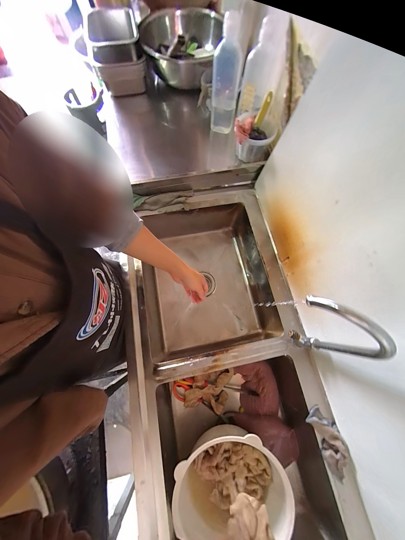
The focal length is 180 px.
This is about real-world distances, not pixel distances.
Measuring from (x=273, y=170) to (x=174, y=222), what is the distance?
1.327 feet

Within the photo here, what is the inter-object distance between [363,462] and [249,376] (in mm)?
321

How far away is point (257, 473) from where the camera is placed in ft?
1.781

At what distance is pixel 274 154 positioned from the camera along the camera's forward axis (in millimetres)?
558

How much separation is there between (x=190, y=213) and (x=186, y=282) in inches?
13.84

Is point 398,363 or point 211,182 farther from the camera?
point 211,182

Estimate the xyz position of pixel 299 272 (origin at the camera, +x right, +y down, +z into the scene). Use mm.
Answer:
(287, 6, 522)

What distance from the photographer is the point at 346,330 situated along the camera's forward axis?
0.438 meters

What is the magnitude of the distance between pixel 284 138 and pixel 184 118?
558mm

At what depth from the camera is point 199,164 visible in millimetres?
891

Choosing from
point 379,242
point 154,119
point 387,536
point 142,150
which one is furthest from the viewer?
point 142,150

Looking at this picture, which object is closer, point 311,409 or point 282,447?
point 311,409

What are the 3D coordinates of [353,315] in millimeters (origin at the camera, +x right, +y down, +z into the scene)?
(229, 69, 267)

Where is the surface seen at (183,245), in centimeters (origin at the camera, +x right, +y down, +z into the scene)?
(-9.1, -11.7, 83.6)

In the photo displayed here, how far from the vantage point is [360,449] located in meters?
0.421

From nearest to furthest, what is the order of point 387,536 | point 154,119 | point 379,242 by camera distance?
point 379,242 < point 387,536 < point 154,119

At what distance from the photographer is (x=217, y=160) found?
2.653 feet

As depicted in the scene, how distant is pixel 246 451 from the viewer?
55.1cm

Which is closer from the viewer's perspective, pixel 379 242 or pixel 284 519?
pixel 379 242

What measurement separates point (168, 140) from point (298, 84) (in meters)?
0.664

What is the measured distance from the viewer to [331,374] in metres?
0.465

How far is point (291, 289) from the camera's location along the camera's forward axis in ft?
1.869

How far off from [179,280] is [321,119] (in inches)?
22.69
